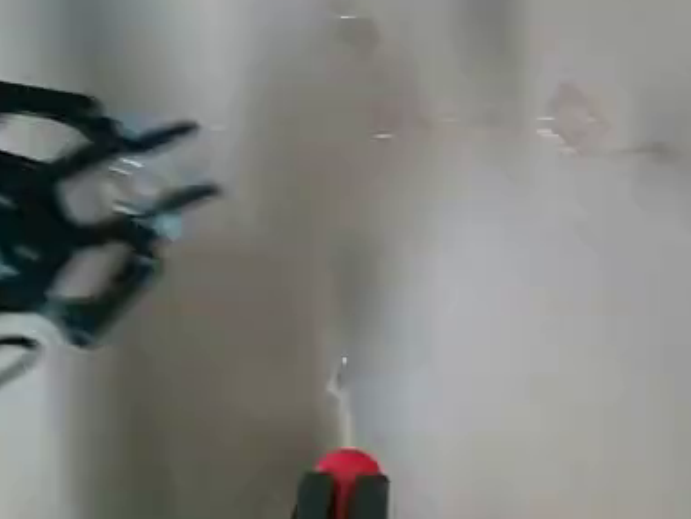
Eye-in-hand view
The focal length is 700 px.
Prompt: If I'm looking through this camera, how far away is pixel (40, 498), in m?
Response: 0.683 metres or so.

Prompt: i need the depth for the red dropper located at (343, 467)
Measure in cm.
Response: That's 15.4 centimetres.

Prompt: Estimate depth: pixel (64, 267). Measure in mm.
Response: That's 316 millimetres.

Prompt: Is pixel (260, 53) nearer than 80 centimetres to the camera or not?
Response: Yes

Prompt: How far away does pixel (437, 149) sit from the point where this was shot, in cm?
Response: Around 44.0 centimetres.

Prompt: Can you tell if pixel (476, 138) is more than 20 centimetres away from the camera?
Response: Yes

